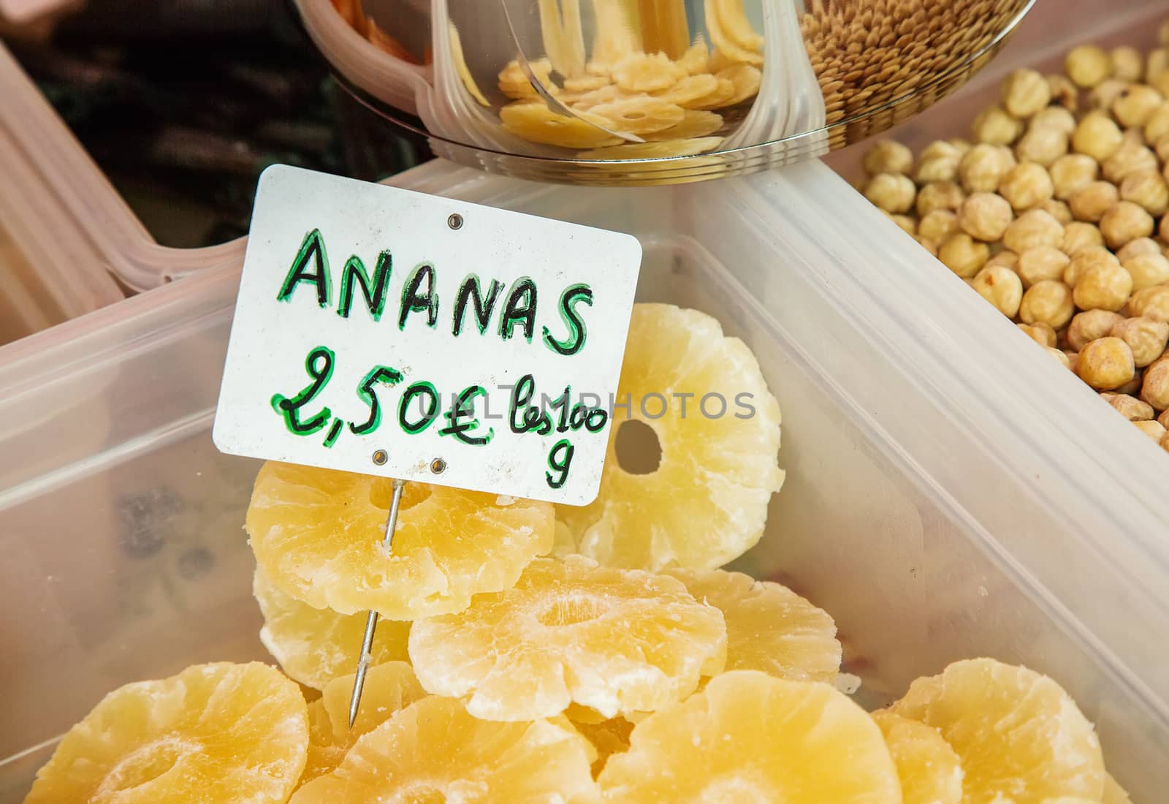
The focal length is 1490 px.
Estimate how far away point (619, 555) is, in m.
0.398
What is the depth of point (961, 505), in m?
0.374
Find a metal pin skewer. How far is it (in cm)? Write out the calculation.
Position in the image: (373, 614)
Edge pixels: (350, 726), (401, 480)
Size in pixels = √((401 - 350)² + (726 - 480)²) = 251 px
True size ≈ 6.1 cm
Distance from the camera = focal length × true size / size in pixels = 1490 × 6.1 / 251 = 36.2 cm
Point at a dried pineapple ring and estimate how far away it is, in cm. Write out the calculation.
Position in the image: (572, 643)
Edge pixels: (410, 657), (724, 631)
Size in pixels = √((724 - 410)² + (657 - 631)²) = 315 px
True size ≈ 7.2 cm
Distance from the camera = focal length × true size / size in pixels = 1490 × 7.2 / 315 = 34.1 cm
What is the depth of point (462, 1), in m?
0.340
